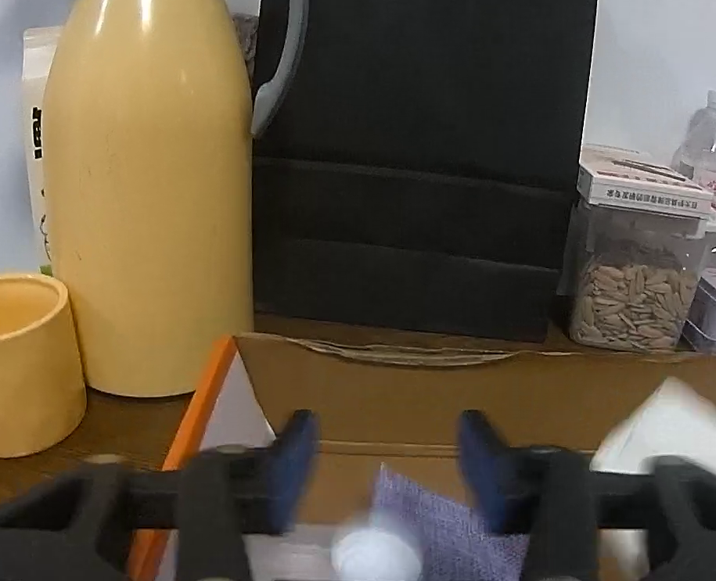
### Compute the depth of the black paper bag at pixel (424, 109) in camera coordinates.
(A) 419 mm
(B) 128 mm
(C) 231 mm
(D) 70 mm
A

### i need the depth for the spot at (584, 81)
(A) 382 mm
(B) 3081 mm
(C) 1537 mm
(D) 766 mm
A

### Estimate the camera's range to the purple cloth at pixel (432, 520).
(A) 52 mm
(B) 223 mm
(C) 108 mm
B

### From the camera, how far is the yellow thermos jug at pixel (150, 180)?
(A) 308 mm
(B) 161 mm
A

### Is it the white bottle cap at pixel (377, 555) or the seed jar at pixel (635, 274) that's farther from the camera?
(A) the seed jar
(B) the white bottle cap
A

